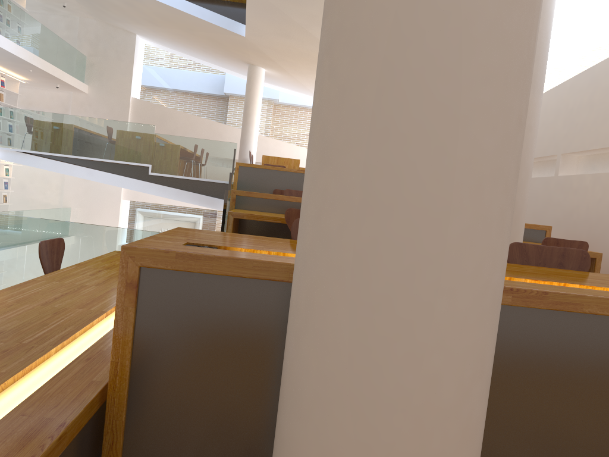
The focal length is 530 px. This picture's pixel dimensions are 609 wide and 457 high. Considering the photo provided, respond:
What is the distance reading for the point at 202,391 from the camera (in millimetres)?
1359

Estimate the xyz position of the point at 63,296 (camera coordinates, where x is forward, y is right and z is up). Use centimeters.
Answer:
(232, -106, -30)

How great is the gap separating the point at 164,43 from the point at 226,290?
14.2 meters

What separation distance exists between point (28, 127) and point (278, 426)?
10.7 m

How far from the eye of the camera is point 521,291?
138 cm

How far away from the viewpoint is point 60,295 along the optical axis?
91.6 inches

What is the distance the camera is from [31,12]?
14.2 meters

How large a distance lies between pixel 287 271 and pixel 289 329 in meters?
0.29

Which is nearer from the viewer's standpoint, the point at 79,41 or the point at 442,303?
the point at 442,303

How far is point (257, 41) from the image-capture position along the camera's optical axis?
1034 centimetres

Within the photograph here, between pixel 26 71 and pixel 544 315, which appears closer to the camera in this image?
pixel 544 315

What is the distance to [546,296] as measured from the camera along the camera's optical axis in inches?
54.3

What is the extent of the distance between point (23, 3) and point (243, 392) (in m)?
14.7

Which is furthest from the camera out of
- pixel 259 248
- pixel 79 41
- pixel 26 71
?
pixel 79 41

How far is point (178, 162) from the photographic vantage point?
1030 centimetres

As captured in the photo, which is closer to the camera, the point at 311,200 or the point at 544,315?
the point at 311,200

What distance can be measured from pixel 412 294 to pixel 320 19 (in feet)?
25.5

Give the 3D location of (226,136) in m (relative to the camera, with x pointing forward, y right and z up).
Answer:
(14.71, -2.18, 2.56)

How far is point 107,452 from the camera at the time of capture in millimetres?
1345

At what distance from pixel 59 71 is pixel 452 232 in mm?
13512

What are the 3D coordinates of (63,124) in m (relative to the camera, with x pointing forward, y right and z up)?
(10.13, -4.63, 1.99)

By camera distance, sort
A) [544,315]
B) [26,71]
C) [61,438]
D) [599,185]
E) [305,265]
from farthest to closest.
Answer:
[26,71], [599,185], [544,315], [61,438], [305,265]

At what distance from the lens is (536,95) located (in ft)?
11.9
